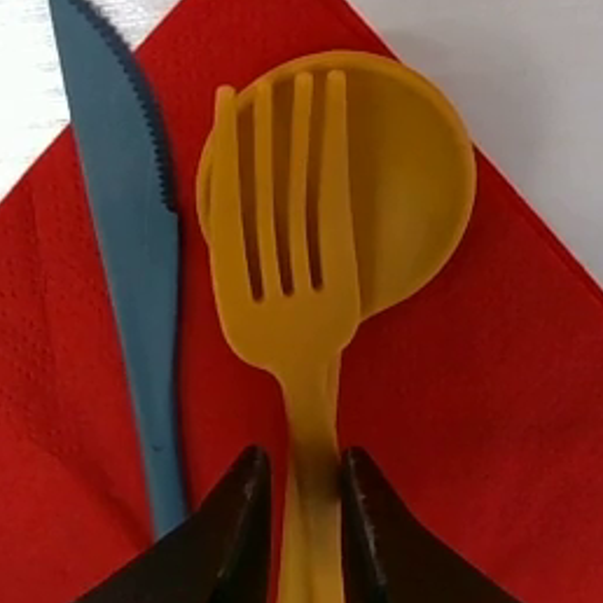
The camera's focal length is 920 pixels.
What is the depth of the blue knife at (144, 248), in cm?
15.1
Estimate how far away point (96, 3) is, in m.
0.14
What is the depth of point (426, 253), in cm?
14.5
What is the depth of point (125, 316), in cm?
14.9
